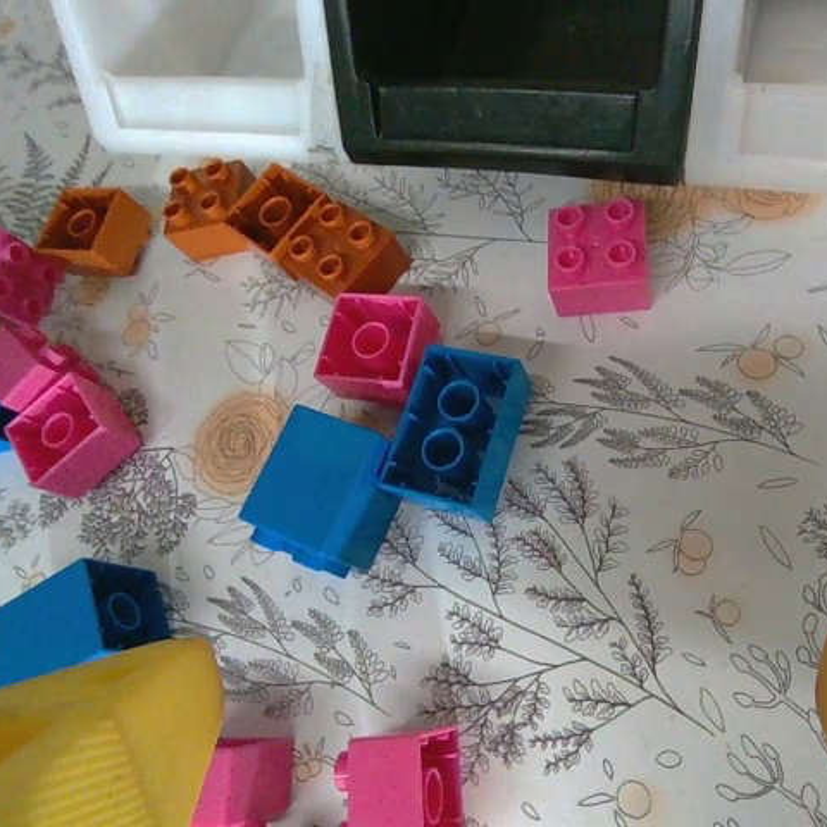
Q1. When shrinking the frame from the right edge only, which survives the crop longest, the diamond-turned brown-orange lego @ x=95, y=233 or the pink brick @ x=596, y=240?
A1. The diamond-turned brown-orange lego.

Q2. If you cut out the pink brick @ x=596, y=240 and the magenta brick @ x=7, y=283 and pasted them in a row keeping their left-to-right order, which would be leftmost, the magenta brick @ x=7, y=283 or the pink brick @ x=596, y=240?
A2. The magenta brick.

